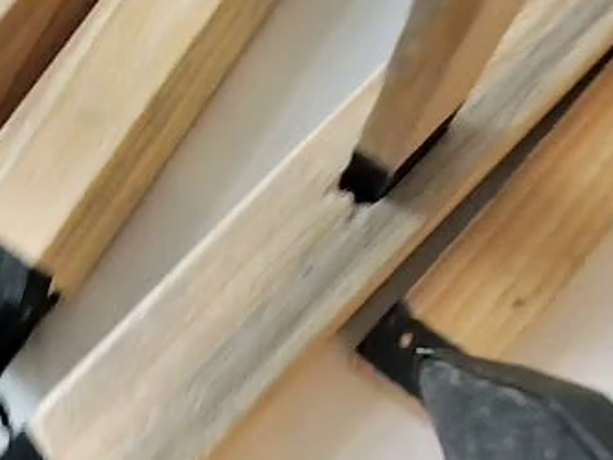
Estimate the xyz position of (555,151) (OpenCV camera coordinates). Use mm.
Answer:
(53, -16, 139)

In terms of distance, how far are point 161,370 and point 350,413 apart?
0.043 metres

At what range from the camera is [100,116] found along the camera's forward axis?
130mm

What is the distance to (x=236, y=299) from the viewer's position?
114 millimetres

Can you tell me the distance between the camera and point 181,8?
0.464ft

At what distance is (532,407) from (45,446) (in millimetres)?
88

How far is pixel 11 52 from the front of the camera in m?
0.142

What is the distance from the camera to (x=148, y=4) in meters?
0.142

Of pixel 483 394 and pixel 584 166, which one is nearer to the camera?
pixel 483 394

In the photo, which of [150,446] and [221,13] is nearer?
[150,446]

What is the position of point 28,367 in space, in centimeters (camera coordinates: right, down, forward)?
(-6.9, 3.3, 12.8)

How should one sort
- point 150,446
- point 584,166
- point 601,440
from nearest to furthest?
point 601,440, point 150,446, point 584,166

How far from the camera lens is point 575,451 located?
61 millimetres

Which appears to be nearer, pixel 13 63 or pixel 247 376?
pixel 247 376

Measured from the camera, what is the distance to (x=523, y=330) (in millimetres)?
131

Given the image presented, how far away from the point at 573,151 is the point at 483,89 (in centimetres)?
2.5

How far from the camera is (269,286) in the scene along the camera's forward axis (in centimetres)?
11.5

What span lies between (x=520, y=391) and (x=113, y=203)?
0.098 meters

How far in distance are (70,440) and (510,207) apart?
0.348 feet

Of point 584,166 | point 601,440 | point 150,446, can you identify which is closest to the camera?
point 601,440

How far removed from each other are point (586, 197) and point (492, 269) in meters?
0.025

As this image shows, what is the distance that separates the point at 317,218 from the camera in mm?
121

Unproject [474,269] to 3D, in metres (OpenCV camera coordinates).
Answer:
(0.035, 0.009, 0.128)
